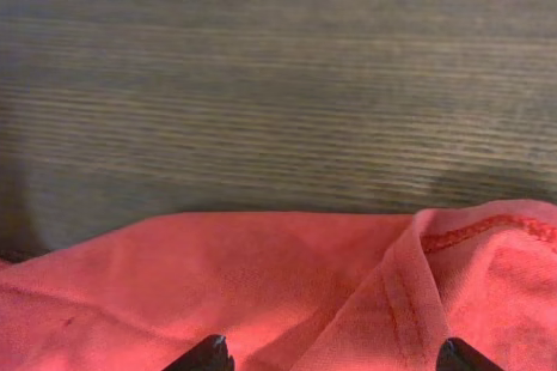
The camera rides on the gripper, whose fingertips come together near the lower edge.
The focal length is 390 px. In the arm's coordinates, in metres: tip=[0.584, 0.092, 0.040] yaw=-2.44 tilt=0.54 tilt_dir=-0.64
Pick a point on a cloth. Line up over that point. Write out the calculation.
Cloth: at (337, 293)
Spot straight below the gripper: (340, 340)
Error right in the picture ~ -0.002 m
Error up in the picture ~ 0.011 m
Picture right, in the arm's axes = (cos(yaw), sin(yaw)) = (cos(-2.44), sin(-2.44)) = (-0.764, -0.645)
Picture up, in the arm's axes = (-sin(yaw), cos(yaw)) = (0.645, -0.764)
Move = error right * picture right + error up * picture up = -0.002 * (-0.764, -0.645) + 0.011 * (0.645, -0.764) = (0.009, -0.007) m
Goal = tip + move = (0.584, 0.092) + (0.009, -0.007) = (0.593, 0.085) m
Length of the move = sqrt(0.009**2 + (-0.007)**2) = 0.011 m
Already lined up (within 0.02 m)? 0.011 < 0.02, so yes
